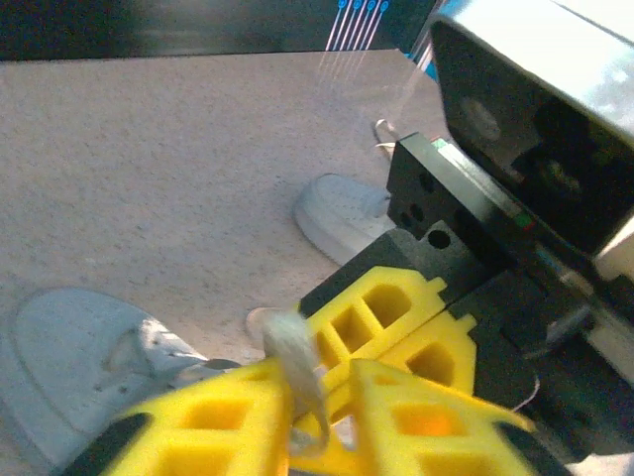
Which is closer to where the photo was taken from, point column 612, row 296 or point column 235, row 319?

point column 612, row 296

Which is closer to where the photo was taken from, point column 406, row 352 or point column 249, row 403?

point column 249, row 403

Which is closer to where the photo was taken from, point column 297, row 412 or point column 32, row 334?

point column 297, row 412

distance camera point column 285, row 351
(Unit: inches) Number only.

3.1

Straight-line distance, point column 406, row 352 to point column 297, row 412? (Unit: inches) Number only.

1.2

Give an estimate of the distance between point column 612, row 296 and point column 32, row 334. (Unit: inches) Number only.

11.0

